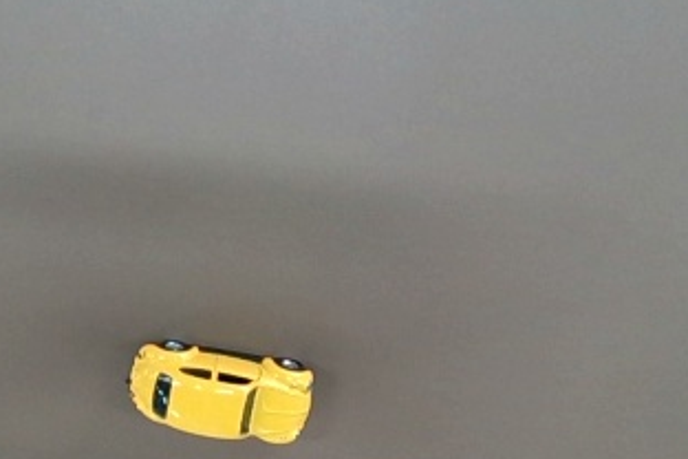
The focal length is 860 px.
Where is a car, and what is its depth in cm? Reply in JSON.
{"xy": [212, 393], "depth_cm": 47.5}
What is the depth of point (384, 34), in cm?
46.4
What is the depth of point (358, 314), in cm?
50.3
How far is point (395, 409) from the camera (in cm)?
51.7
